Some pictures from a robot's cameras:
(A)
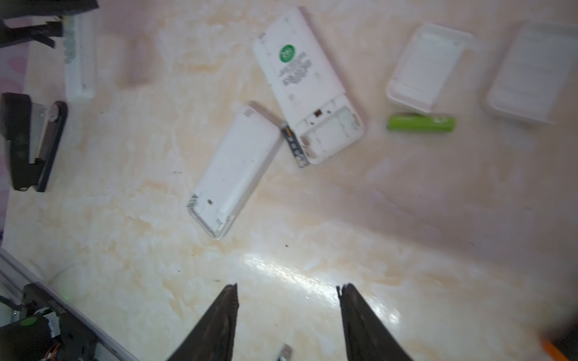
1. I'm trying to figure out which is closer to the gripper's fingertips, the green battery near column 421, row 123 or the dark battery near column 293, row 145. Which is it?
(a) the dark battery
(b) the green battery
(a)
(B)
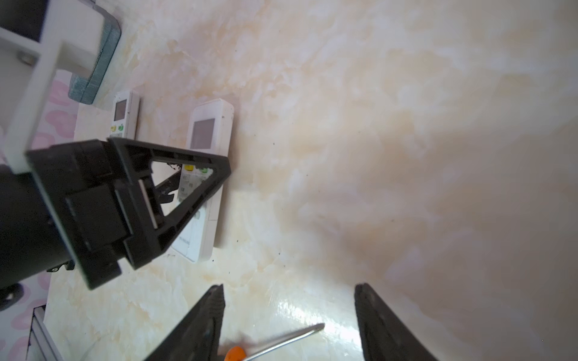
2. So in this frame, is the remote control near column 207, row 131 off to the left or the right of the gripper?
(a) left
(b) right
(a)
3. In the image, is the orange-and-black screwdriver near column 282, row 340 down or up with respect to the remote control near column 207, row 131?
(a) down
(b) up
(a)
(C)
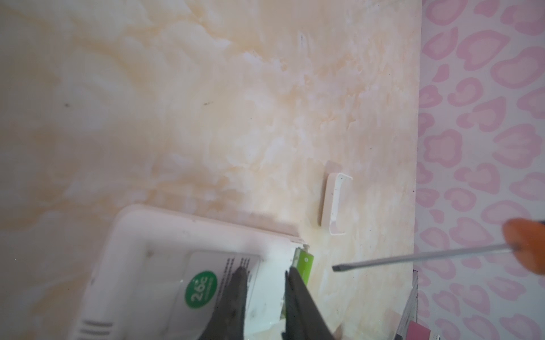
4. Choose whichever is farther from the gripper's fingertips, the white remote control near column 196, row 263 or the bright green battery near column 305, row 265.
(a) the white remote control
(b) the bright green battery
(b)
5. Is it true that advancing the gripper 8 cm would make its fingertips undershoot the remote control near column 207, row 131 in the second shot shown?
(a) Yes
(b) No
(a)
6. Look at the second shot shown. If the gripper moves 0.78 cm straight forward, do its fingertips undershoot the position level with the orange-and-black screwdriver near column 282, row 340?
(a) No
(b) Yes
(b)
